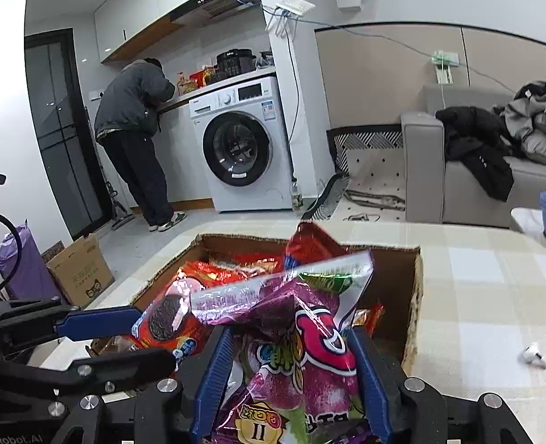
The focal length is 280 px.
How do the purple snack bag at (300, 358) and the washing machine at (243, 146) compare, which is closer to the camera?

The purple snack bag.

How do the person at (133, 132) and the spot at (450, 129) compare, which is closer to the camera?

The spot at (450, 129).

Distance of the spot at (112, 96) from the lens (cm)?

Close to 150.8 centimetres.

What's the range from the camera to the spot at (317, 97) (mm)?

1750 millimetres, roughly.

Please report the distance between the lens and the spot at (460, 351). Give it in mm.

Around 191 millimetres.

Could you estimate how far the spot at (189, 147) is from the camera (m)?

I'd estimate 1.988 metres.

